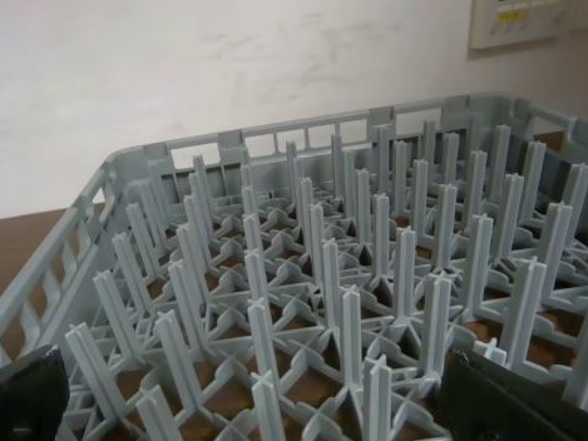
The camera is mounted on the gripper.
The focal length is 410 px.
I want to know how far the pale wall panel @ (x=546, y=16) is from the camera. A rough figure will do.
Roughly 0.58 m.
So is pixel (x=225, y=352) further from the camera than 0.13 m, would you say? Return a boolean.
True
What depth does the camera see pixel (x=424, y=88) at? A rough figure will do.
Roughly 0.60 m.
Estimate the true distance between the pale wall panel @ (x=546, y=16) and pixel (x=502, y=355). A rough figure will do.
Roughly 0.51 m.
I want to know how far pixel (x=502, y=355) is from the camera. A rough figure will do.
Roughly 0.28 m.
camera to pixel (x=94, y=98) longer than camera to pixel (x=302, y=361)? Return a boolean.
True
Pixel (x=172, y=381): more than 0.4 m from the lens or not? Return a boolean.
False
